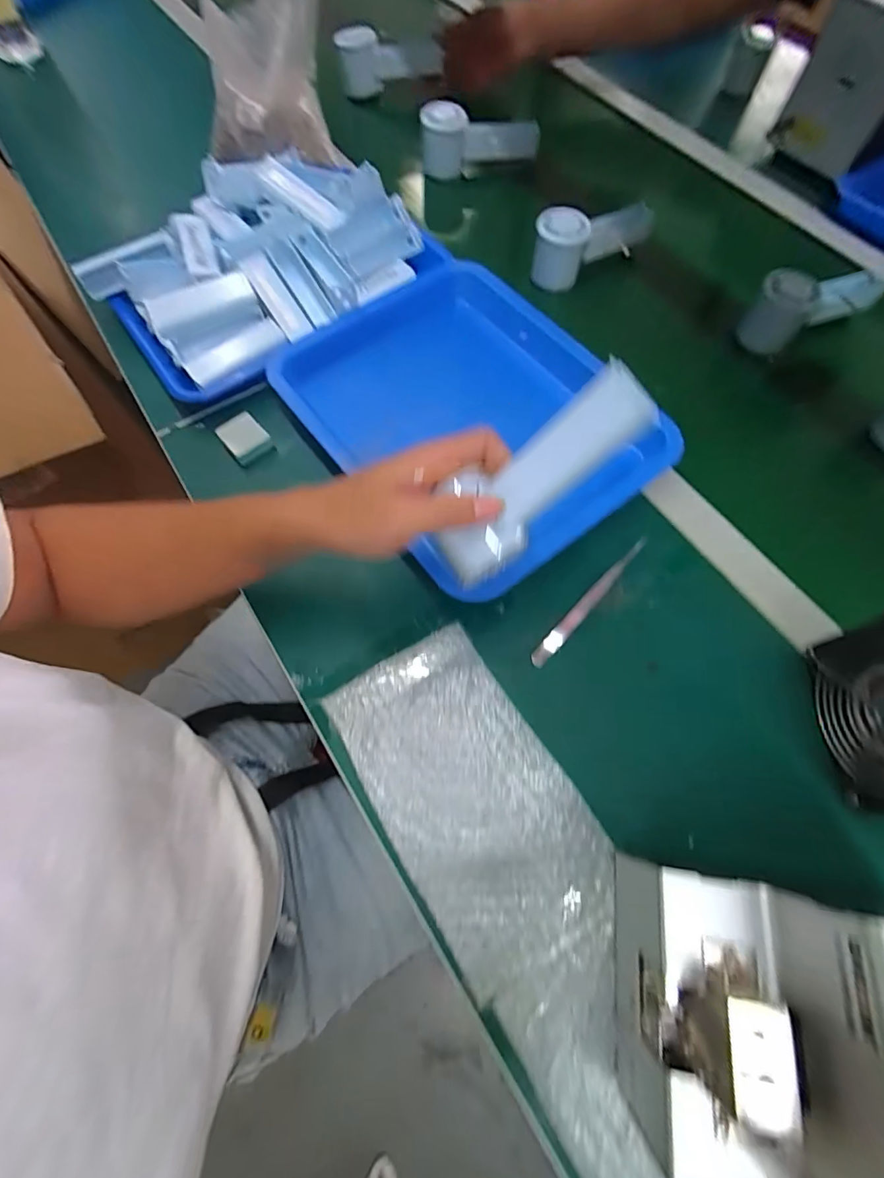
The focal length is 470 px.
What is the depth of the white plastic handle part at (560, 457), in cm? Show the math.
Endpoints: (440, 548), (645, 391)
Actual size: about 15.0 cm
Size in the image = sqrt((645 - 440)^2 + (548 - 391)^2) = 258 px
Distance from the camera = focal length * actual size / size in the image = 470 * 15.0 / 258 = 27.3 cm
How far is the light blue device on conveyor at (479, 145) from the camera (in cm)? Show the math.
Endpoints: (421, 140), (539, 140)
Actual size: about 15.4 cm
Size in the image = 539 - 421 = 118 px
Distance from the camera = focal length * actual size / size in the image = 470 * 15.4 / 118 = 61.3 cm
